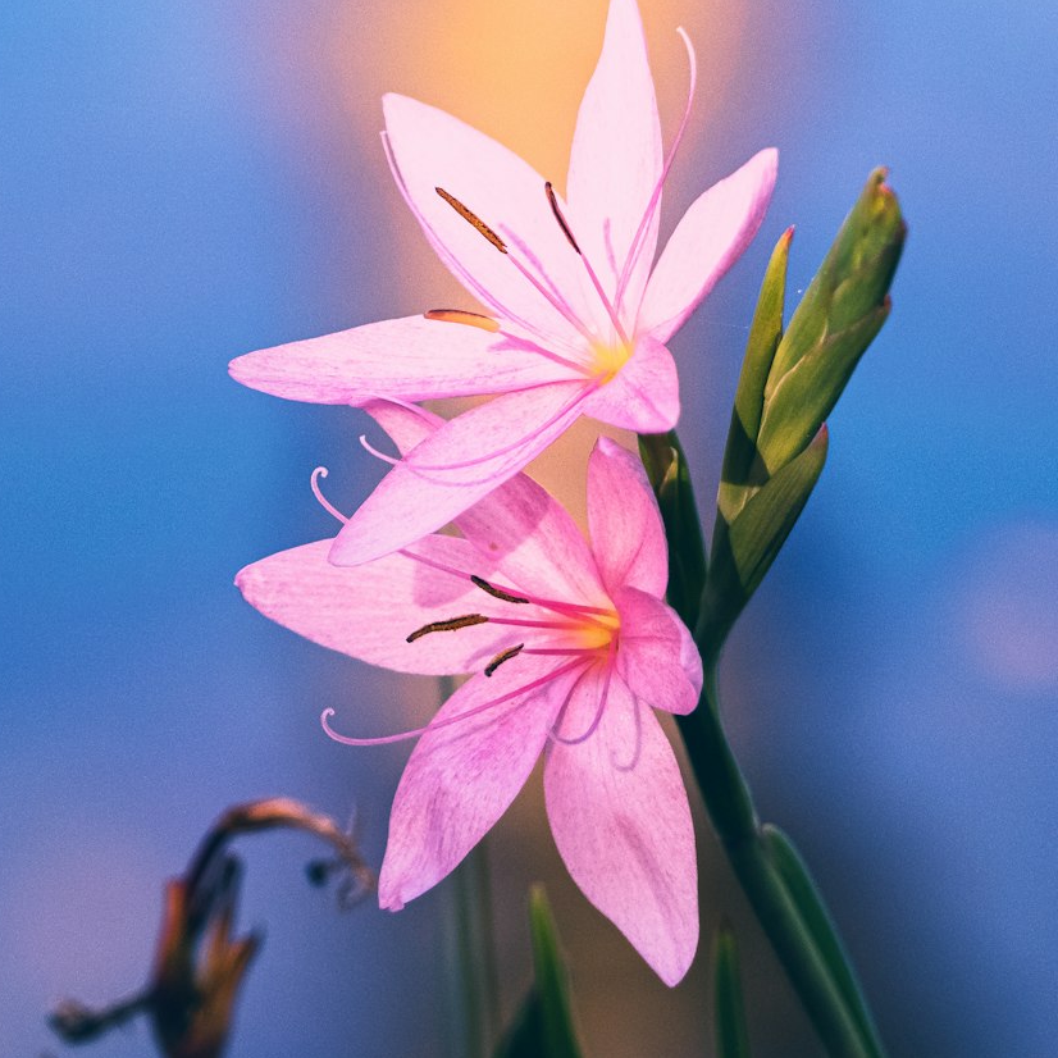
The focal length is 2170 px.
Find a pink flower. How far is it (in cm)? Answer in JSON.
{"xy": [530, 295], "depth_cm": 22.3}
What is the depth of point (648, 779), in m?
0.207
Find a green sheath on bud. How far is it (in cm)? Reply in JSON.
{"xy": [792, 402], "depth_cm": 20.5}
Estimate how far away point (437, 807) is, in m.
0.215
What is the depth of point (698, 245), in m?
0.199
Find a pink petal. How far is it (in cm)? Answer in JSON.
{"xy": [616, 153], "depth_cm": 21.9}
